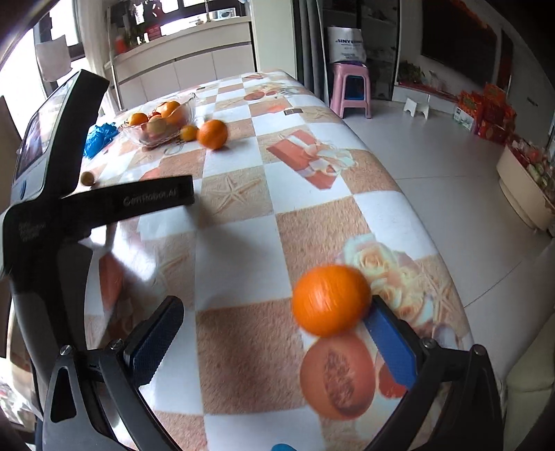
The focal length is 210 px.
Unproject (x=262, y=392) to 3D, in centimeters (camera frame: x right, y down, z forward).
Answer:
(-0.6, 8.3, 9.2)

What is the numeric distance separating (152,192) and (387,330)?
13.5 cm

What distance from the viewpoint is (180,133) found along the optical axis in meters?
0.262

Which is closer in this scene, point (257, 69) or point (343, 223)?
point (343, 223)

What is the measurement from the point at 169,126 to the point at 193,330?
261mm

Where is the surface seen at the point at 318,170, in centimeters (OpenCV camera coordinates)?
(4.2, -6.1, 18.6)

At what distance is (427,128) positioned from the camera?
142.4 centimetres

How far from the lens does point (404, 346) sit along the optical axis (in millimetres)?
63

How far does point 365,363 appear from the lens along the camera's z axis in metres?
0.094

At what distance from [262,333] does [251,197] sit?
0.359 ft

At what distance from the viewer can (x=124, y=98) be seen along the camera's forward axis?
1073 millimetres

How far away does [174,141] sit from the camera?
264 millimetres

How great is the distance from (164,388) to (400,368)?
12.6 cm

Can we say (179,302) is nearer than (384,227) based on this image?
Yes

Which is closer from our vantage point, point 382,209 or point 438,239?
point 382,209

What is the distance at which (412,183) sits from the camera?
3.219ft

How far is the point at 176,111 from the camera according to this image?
231 mm

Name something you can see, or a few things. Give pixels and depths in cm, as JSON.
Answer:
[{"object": "blurred orange", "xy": [330, 300], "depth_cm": 9.2}]
